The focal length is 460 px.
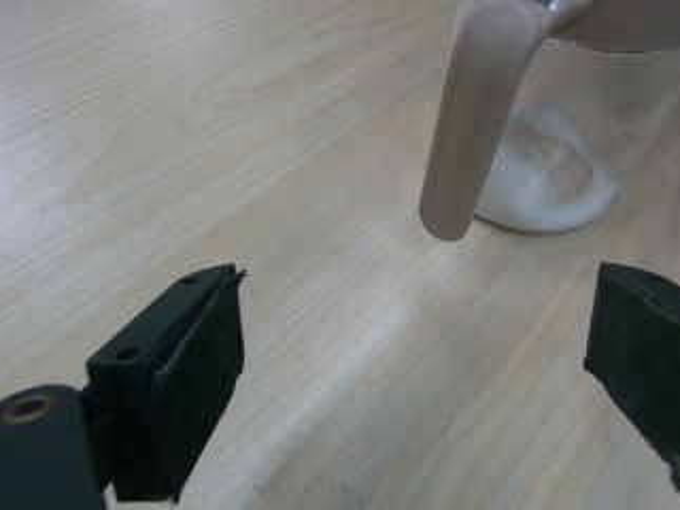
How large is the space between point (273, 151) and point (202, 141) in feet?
0.101

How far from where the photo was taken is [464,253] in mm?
166

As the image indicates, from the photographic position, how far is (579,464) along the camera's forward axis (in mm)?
121

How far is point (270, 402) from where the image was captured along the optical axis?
0.134 metres

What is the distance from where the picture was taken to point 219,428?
13.1 centimetres

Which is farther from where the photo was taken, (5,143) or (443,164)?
(5,143)

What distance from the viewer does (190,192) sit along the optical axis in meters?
0.185

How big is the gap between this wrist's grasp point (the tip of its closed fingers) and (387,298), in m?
0.045

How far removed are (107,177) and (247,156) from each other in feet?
0.179

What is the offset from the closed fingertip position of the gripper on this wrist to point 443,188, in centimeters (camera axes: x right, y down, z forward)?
(0.9, -2.5, 1.6)

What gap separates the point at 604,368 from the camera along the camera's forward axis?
8.6cm

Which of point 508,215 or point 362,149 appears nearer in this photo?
point 508,215

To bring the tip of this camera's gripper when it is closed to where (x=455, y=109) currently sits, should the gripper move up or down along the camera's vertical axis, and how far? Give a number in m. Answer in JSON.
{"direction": "up", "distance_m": 0.042}

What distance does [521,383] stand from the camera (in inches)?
5.33

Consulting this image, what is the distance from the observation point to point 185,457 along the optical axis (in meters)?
0.072

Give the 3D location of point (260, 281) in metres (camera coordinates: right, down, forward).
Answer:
(-0.027, 0.009, 0.160)

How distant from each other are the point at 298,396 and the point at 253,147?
111 millimetres

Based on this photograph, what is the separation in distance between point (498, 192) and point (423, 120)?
0.061 m

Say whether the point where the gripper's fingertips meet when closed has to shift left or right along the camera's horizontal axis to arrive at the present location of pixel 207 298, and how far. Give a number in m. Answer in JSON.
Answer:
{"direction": "left", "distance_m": 0.043}

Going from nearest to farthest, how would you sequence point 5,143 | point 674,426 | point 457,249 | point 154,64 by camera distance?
1. point 674,426
2. point 457,249
3. point 5,143
4. point 154,64

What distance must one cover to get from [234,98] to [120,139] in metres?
0.053

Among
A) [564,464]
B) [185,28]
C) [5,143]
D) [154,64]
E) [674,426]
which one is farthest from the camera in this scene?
[185,28]

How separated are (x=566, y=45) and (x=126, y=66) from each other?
8.25 inches

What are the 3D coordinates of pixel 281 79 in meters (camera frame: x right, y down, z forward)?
(-0.028, -0.087, 0.231)

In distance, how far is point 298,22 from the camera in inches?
10.60

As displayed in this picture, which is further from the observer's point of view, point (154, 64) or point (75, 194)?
point (154, 64)

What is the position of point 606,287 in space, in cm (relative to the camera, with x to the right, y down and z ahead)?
(5.2, 0.6, 8.5)
